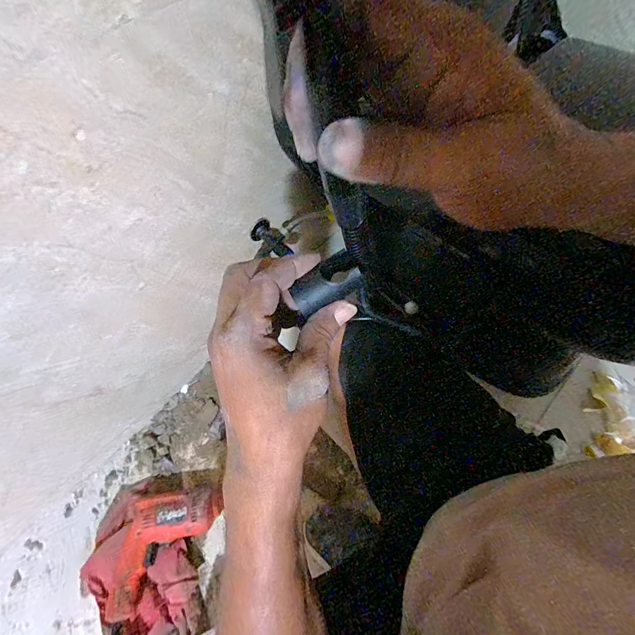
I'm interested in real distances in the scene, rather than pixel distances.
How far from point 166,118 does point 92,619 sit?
868 millimetres

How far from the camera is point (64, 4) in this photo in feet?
0.987

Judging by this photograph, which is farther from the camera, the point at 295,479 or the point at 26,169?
the point at 26,169

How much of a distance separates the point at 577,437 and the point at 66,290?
87.2cm

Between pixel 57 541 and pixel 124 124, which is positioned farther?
pixel 57 541

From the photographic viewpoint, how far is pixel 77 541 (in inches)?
27.58

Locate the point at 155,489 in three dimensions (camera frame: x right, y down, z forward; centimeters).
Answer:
(-33.3, 35.3, 71.5)

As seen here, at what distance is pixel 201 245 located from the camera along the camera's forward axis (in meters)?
0.592

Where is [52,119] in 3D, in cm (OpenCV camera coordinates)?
(-26.1, -19.6, 34.4)

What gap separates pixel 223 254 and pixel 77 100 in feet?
1.037

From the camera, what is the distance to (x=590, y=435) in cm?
64.1

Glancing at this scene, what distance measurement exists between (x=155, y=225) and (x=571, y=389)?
2.605 feet

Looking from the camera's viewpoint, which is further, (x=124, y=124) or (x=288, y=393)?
(x=124, y=124)

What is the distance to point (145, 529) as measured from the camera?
2.112ft

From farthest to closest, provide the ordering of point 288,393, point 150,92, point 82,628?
point 82,628 > point 150,92 > point 288,393

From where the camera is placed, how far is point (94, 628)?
2.101ft

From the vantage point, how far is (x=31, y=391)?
53.3 cm

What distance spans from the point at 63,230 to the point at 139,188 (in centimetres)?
10.3

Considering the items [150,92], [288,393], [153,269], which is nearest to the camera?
[288,393]

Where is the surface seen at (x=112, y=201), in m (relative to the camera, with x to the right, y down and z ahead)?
(-0.256, -0.145, 0.436)

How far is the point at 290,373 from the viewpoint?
21.5cm

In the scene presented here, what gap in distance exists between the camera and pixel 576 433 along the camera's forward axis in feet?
2.116

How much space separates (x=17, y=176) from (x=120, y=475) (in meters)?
0.645
